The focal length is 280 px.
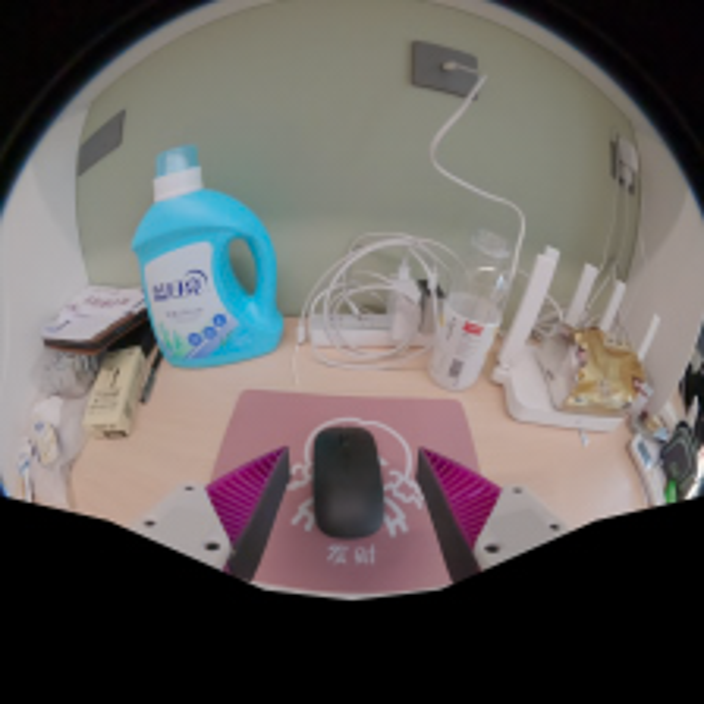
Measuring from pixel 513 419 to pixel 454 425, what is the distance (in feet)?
0.278

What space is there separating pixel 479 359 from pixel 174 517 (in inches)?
11.81

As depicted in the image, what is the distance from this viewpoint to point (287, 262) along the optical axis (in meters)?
0.371

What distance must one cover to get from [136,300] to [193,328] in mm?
177

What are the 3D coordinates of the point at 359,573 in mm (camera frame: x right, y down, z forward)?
(6, 174, 161)

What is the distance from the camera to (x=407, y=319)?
0.325 metres

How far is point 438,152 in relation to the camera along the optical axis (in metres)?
0.261

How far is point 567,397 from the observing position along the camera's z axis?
0.238 meters

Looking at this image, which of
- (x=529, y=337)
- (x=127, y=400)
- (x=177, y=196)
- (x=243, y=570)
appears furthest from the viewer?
(x=529, y=337)

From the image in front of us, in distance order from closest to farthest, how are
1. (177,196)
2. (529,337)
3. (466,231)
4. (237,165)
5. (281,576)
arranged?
(281,576)
(177,196)
(237,165)
(466,231)
(529,337)

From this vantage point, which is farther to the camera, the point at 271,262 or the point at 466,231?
the point at 466,231

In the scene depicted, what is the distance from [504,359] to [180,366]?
1.376 feet

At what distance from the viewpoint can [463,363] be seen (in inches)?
11.16

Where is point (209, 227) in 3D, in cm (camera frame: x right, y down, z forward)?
(-14.6, -12.5, 23.1)

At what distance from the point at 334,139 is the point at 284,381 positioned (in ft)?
1.005

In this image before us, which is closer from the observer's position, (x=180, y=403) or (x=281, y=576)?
(x=281, y=576)

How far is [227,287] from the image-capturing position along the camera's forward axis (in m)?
0.294

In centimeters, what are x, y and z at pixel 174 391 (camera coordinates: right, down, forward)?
(-22.7, 5.1, 29.5)

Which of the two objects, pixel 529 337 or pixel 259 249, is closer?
pixel 259 249

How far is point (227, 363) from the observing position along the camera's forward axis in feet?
1.097

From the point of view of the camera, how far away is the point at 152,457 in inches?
8.63

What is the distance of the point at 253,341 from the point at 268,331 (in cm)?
2.4

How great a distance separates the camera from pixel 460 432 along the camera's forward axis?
273 mm
